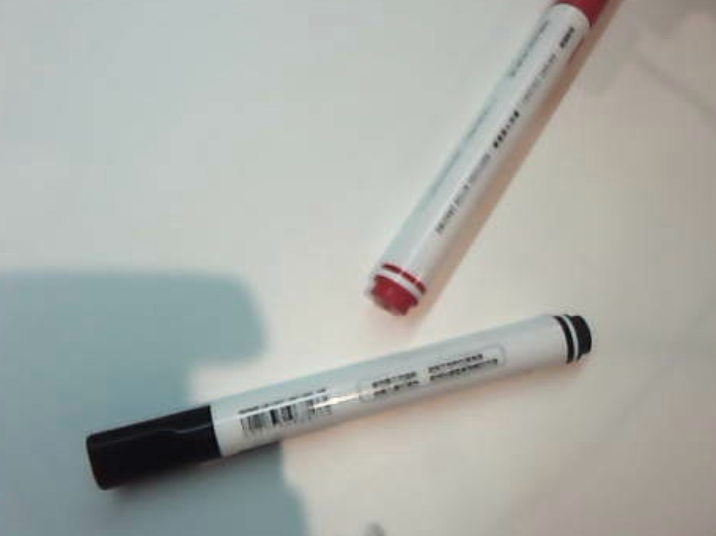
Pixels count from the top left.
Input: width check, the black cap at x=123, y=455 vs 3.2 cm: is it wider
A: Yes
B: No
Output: B: No
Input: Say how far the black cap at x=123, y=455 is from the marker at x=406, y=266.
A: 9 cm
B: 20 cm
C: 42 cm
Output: A: 9 cm
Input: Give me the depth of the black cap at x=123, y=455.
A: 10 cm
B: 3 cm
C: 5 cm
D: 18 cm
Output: D: 18 cm
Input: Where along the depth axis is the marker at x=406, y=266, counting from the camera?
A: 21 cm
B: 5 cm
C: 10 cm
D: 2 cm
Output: A: 21 cm
